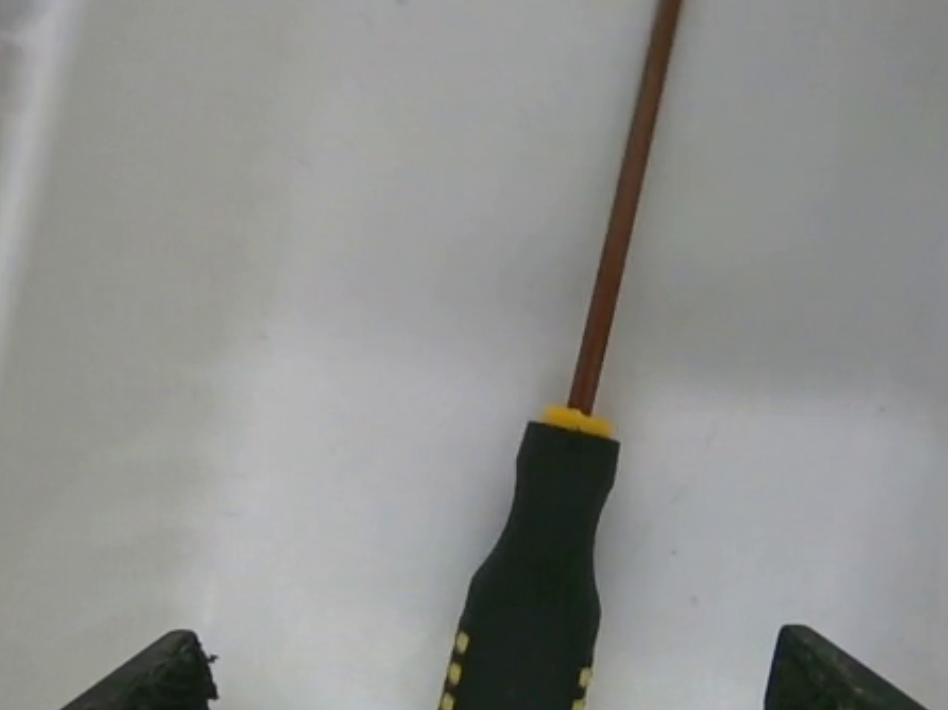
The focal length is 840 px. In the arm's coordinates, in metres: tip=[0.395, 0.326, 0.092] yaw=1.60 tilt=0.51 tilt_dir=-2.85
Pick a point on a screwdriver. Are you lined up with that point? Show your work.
Screwdriver: pixel (513, 700)
Where the gripper would land: (530, 582)
Gap right in the image ≈ -0.003 m
Gap up in the image ≈ -0.019 m
Image right, in the arm's axes = (cos(yaw), sin(yaw)) = (cos(1.60), sin(1.60)) = (-0.029, 1.000)
Image up, in the arm's axes = (-sin(yaw), cos(yaw)) = (-1.000, -0.029)
Move = gap right × image right + gap up × image up = -0.003 × (-0.029, 1.000) + (-0.019) × (-1.000, -0.029) = (0.019, -0.002) m
New position = tip + move = (0.395, 0.326) + (0.019, -0.002) = (0.414, 0.324) m
Distance to move = √(0.019² + (-0.002)²) = 0.019 m
Lined up (within 0.02 m)? 0.019 < 0.02, so yes
